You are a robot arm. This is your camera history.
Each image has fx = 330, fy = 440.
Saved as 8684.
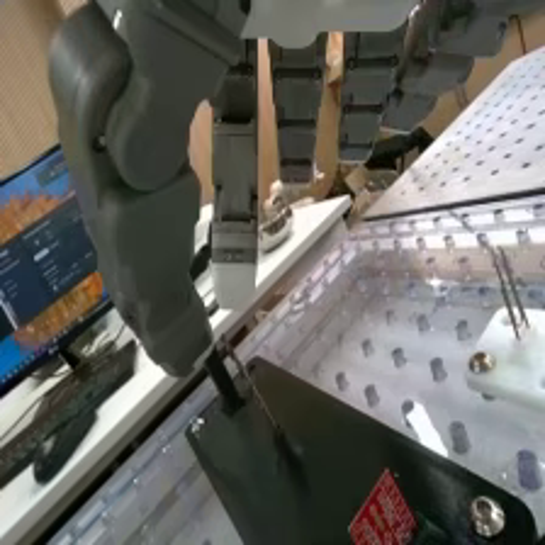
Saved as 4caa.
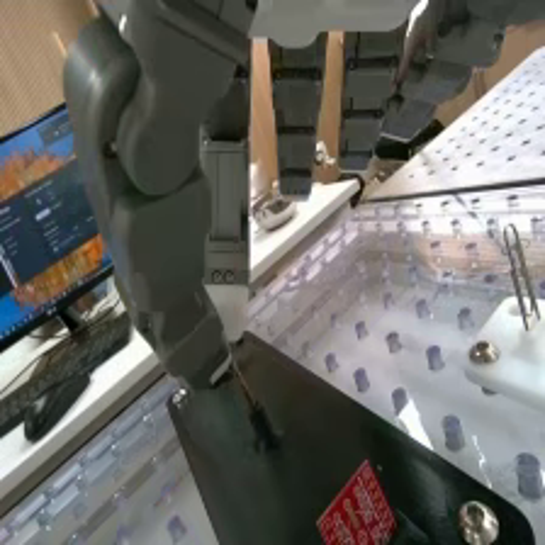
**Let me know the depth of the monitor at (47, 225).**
Its depth is about 79.8 centimetres.

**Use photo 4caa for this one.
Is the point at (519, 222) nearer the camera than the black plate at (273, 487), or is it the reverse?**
It's the black plate at (273, 487).

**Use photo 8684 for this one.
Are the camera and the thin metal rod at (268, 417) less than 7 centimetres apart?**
no

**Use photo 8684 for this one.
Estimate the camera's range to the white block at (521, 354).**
Approximately 13.4 centimetres.

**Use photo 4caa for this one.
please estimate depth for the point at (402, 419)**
About 13.7 centimetres from the camera.

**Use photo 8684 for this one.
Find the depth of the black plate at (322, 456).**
It's about 15.3 centimetres away.

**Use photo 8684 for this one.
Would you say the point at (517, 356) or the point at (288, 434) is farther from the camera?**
the point at (288, 434)

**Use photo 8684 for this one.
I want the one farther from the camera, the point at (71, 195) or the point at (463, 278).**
Farther: the point at (71, 195)

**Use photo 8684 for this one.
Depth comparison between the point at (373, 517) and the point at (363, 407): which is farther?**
It would be the point at (363, 407).

